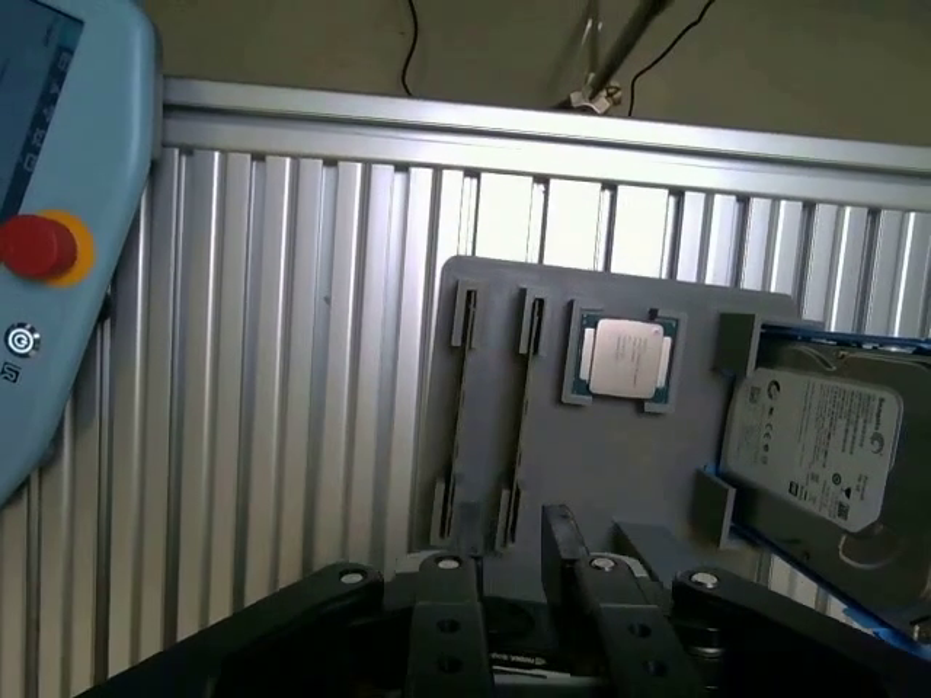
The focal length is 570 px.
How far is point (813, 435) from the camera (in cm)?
25.3
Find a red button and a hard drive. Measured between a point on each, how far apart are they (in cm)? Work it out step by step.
Red button: at (37, 246), depth ~ 25.9 cm
Hard drive: at (825, 454), depth ~ 24.5 cm
Offset in the image plane ~ 36.4 cm
Depth offset = 25.9 - 24.5 = 1.4 cm
Straight-line distance = sqrt(offset in the image plane**2 + depth offset**2) = sqrt(36.4**2 + 1.4**2) = 36.4 cm
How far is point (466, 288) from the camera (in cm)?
30.1
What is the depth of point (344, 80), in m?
1.116
